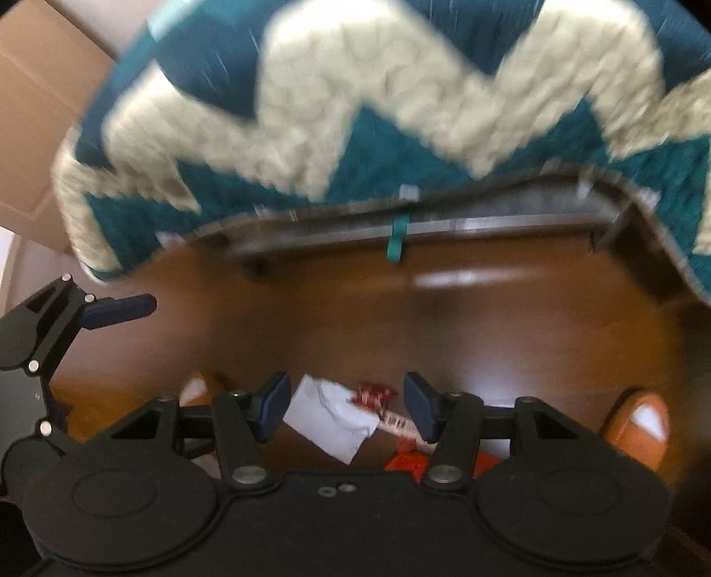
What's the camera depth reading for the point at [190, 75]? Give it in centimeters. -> 15.4 cm.
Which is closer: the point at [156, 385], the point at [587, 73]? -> The point at [587, 73].
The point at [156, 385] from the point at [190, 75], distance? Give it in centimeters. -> 63.1 cm.
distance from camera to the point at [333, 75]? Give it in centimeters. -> 15.4 cm.
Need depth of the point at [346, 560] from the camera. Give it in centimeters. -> 3.6 cm.
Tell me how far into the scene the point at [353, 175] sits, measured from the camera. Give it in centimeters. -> 24.4 cm.
